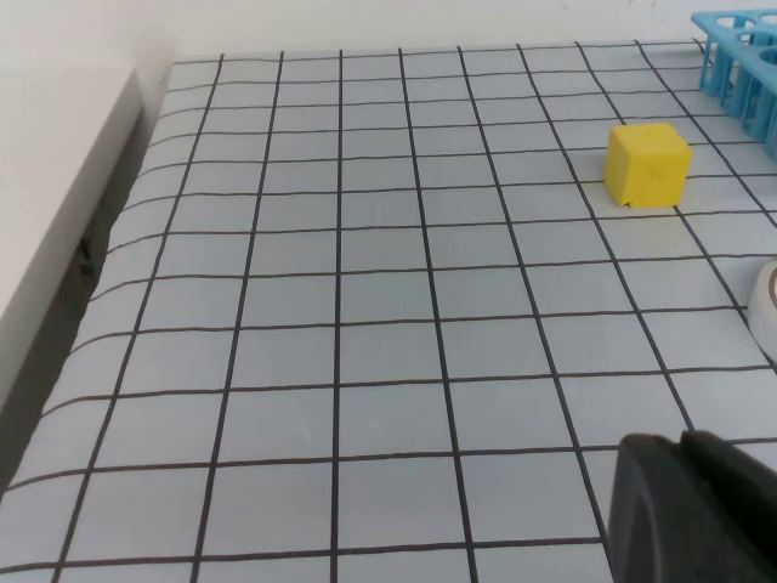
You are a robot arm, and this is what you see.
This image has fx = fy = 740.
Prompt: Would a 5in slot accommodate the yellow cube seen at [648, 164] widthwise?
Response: Yes

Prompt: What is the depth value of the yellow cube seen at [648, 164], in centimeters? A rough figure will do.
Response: 44

